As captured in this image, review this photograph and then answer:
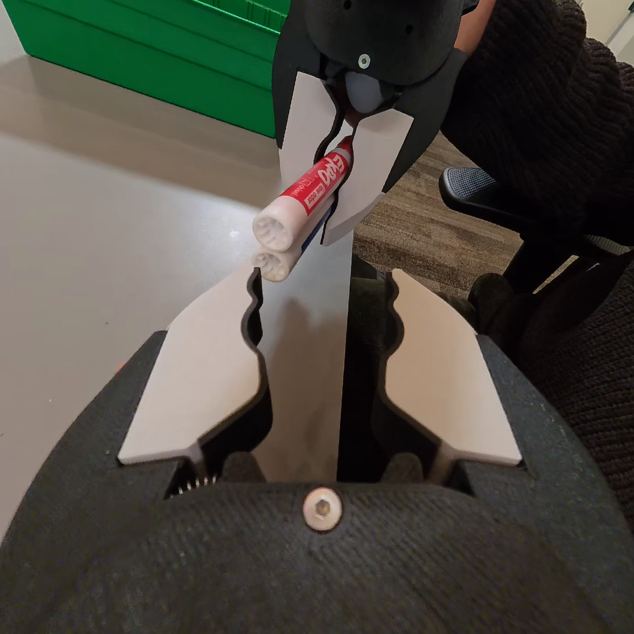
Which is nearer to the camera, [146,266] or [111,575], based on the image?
[111,575]

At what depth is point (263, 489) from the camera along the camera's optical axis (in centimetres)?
5.5

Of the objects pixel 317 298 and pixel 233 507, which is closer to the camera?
pixel 233 507

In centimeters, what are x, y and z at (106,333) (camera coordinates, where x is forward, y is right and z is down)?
(18.7, -11.9, 0.8)

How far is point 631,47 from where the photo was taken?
1.851 m

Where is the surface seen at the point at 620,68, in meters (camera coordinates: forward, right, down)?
(0.221, 0.233, -0.192)

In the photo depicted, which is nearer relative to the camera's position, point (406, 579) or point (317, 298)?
point (406, 579)

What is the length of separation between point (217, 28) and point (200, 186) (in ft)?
0.487

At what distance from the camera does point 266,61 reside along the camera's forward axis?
0.957ft

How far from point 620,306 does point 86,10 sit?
496 mm

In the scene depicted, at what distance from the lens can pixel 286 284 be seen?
0.243 m

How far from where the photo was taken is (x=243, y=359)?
0.084 metres

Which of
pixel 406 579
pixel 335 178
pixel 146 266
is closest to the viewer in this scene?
pixel 406 579

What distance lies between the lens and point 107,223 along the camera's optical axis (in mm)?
230

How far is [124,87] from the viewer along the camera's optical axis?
0.336m

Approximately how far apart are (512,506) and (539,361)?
21.6cm

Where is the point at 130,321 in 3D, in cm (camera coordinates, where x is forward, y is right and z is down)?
(19.5, -11.0, 0.1)

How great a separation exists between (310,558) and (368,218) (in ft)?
5.273

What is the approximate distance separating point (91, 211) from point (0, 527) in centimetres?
19.0

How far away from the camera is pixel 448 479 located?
67 mm

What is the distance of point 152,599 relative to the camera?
4.5 cm

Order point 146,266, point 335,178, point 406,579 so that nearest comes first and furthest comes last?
point 406,579 → point 335,178 → point 146,266
